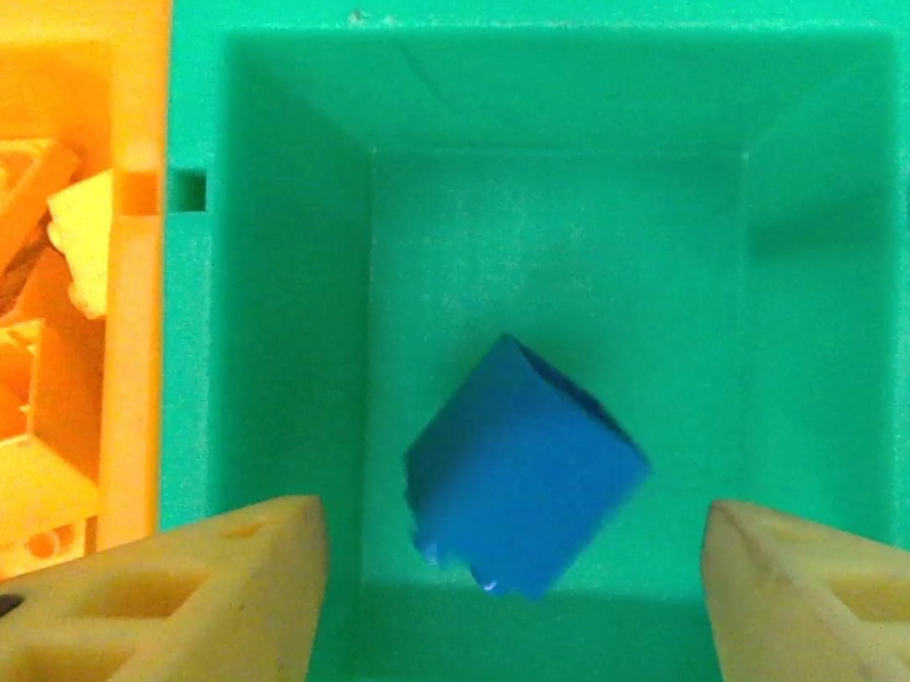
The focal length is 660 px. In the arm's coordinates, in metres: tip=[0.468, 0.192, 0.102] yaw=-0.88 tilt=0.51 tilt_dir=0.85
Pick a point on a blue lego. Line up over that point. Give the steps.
Blue lego: pixel (526, 471)
Where the gripper would land: (531, 469)
Gap right in the picture: about -0.001 m
Gap up in the picture: about 0.000 m
Picture right, in the arm's axes = (cos(yaw), sin(yaw)) = (cos(-0.88), sin(-0.88)) = (0.637, -0.771)
Picture up, in the arm's axes = (-sin(yaw), cos(yaw)) = (0.771, 0.637)
Move = gap right * picture right + gap up * picture up = -0.001 * (0.637, -0.771) + 0.000 * (0.771, 0.637) = (-0.001, 0.001) m
Target = tip + move = (0.468, 0.192) + (-0.001, 0.001) = (0.467, 0.193) m
Distance to move = sqrt((-0.001)^2 + 0.001^2) = 0.001 m
Lined up before moving (within 0.02 m)? 0.001 < 0.02, so yes
